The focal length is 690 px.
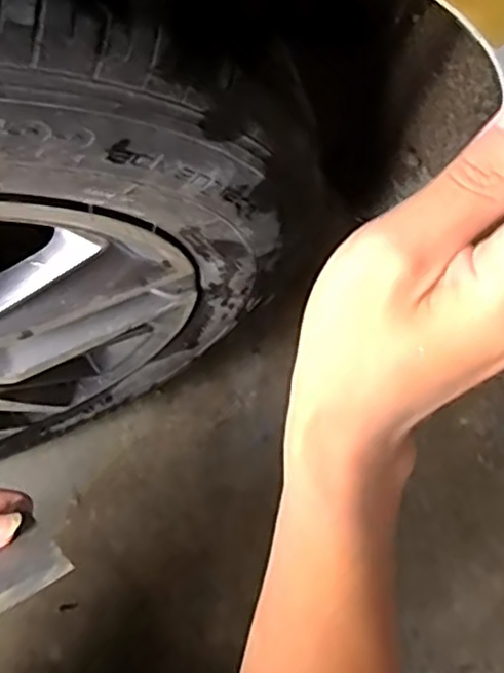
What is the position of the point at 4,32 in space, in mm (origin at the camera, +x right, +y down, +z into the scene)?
(-72, -89, 193)

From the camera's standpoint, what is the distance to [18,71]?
0.202 m

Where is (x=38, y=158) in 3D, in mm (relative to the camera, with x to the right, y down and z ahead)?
(-75, -62, 235)

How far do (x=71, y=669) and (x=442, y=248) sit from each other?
66.8cm

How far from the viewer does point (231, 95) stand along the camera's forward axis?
0.270 meters

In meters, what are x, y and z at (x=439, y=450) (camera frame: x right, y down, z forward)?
(0.203, 0.124, 0.788)

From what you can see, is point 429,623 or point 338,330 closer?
point 338,330

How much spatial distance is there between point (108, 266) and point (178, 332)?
0.495ft

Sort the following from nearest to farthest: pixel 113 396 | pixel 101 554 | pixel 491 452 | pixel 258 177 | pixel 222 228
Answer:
pixel 258 177
pixel 222 228
pixel 113 396
pixel 101 554
pixel 491 452

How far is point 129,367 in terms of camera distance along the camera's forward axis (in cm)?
58.6

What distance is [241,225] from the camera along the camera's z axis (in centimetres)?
36.5

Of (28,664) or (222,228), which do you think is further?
(28,664)

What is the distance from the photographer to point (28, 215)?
28.8 centimetres

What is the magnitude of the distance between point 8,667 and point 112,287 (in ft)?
1.621

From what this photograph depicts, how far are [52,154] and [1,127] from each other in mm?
25

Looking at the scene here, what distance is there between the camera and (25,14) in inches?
7.68

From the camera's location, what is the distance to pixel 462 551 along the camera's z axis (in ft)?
2.568

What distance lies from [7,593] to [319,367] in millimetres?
203

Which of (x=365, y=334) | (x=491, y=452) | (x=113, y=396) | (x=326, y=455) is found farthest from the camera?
(x=491, y=452)

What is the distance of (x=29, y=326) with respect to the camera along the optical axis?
38.9 cm

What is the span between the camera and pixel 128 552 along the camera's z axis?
2.390 ft
